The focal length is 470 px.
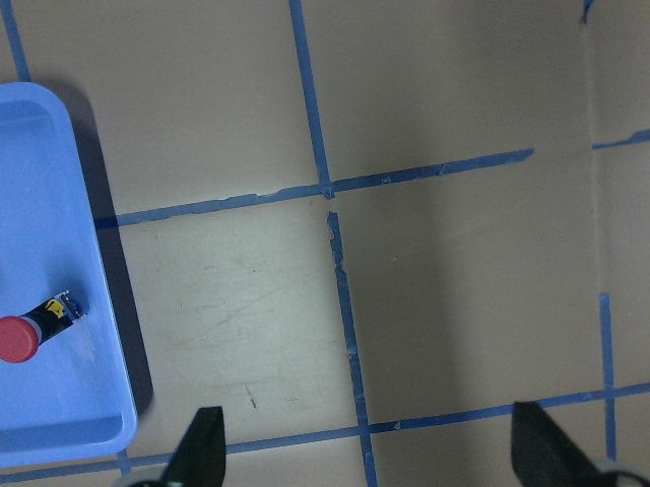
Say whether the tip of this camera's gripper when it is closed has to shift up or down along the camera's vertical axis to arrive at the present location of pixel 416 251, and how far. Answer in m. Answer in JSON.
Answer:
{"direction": "up", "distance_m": 0.051}

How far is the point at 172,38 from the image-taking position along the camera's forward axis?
399 mm

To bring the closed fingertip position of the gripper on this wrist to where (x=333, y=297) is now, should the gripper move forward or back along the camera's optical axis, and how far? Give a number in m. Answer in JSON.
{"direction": "forward", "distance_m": 0.282}

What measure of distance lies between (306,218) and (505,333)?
0.722ft

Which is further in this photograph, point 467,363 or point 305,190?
point 467,363

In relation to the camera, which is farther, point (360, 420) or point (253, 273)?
point (360, 420)

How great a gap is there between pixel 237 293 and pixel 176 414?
0.140 meters

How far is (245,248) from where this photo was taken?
0.433m

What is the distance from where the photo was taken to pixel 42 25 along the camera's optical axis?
39.6cm

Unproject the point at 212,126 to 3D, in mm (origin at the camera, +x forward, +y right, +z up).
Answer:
(413, -103, 102)

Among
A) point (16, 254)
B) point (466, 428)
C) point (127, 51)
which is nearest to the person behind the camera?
point (127, 51)

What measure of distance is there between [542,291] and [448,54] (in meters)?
0.234

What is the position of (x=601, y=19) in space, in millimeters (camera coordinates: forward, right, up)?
(399, 233, 191)

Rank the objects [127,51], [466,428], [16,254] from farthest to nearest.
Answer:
[466,428] > [16,254] > [127,51]

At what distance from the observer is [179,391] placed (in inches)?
18.08

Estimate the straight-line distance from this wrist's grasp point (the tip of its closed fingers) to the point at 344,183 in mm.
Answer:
286

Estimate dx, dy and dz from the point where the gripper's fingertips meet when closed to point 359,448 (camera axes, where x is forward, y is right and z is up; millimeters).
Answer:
(312, 18, -149)

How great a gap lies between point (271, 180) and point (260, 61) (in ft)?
0.333

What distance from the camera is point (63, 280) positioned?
436mm

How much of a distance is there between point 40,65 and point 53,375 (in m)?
0.287

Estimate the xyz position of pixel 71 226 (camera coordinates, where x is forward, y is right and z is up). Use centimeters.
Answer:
(42.8, -23.5, 1.5)

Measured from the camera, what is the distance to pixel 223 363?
1.489ft

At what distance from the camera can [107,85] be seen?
40.6 cm

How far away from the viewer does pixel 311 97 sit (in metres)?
0.409

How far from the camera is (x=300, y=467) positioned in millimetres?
475

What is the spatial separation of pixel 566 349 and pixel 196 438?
1.397 ft

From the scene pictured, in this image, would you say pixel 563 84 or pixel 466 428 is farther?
pixel 466 428
